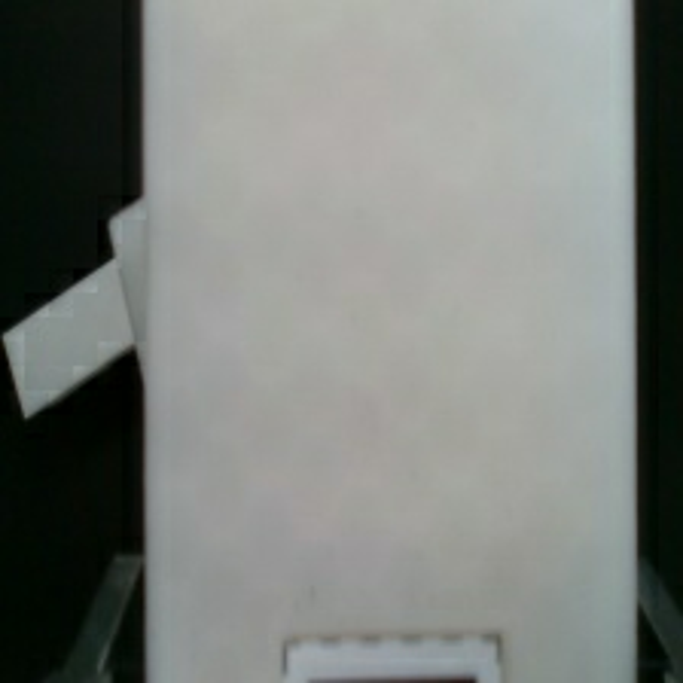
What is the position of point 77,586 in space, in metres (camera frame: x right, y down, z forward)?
(-0.122, 0.064, 0.219)

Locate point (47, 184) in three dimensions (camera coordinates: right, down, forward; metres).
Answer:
(-0.128, -0.036, 0.206)

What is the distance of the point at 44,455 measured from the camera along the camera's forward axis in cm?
21.4

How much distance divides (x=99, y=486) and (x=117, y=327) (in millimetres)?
55

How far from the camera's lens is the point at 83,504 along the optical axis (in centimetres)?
21.8

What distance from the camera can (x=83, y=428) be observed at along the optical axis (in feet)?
0.709

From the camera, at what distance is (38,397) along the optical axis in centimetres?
18.7

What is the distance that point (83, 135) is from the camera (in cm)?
20.7

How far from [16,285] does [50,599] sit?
8.0 cm

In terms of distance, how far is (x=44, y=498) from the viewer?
0.705 ft

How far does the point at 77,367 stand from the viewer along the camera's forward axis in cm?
18.6

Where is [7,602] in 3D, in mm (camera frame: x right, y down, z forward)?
(-151, 67, 214)

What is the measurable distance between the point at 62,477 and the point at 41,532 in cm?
1.7

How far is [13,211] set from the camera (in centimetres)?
20.5

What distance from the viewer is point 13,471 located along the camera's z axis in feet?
0.695
